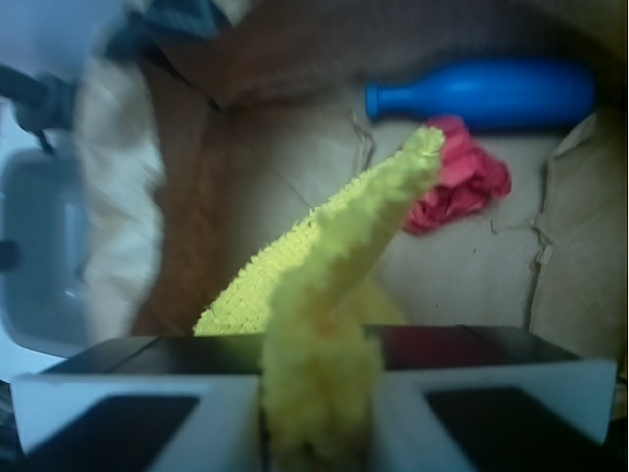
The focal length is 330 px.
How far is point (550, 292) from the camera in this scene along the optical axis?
17.1cm

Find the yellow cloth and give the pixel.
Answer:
(324, 274)

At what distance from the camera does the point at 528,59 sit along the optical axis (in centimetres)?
15.6

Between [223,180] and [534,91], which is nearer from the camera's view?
[534,91]

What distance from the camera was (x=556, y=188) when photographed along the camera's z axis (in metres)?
0.17

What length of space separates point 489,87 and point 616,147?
0.270 ft

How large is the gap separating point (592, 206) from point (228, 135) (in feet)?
0.72

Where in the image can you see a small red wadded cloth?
[460,187]

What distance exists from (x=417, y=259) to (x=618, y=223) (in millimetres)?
112

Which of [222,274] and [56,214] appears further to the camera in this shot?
[56,214]

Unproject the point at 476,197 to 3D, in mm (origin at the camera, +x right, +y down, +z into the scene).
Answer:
(95, -23, 171)

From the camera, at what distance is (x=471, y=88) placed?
161 mm

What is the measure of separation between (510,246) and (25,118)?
336 mm

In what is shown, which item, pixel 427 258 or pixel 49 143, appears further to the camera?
pixel 49 143

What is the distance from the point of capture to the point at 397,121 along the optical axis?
19.1 centimetres

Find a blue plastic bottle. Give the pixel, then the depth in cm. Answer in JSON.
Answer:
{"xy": [486, 92], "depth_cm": 16.0}

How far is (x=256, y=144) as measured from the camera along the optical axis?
213mm

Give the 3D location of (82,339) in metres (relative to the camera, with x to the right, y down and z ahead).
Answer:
(-0.194, 0.089, 0.278)

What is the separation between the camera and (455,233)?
0.615ft

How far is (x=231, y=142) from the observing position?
0.21 m
